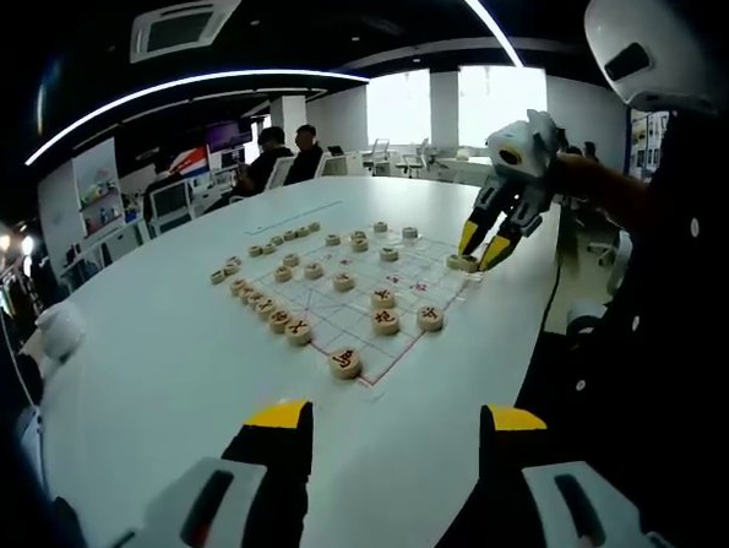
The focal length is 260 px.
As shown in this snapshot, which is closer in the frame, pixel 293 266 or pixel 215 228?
pixel 293 266

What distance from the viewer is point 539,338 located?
20.8cm

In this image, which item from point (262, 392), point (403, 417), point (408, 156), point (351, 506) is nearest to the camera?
point (351, 506)

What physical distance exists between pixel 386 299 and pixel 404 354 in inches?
2.76

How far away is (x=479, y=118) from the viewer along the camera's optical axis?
142.28 inches

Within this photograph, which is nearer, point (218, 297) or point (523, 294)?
point (523, 294)

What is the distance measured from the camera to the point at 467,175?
2.28m

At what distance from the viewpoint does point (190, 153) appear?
4704mm

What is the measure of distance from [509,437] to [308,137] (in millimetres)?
2792

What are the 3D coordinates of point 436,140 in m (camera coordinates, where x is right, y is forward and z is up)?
(1.301, 4.275, 2.548)

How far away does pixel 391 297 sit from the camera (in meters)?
0.27

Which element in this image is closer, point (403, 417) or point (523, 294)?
point (403, 417)

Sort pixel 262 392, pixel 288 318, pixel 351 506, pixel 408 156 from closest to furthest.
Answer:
pixel 351 506 → pixel 262 392 → pixel 288 318 → pixel 408 156

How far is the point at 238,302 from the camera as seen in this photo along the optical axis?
0.31m

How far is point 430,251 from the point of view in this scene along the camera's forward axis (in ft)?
1.25

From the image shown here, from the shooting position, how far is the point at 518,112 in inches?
123.38

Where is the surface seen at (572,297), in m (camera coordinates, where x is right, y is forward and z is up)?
(1.474, 1.393, -0.146)

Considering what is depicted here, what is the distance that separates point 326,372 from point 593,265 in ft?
8.79

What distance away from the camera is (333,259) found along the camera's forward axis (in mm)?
388

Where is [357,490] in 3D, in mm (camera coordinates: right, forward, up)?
(-8, 112, -127)

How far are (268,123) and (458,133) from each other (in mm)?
4809

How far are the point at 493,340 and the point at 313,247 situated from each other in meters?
0.33

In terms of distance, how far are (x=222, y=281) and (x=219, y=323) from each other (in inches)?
4.59
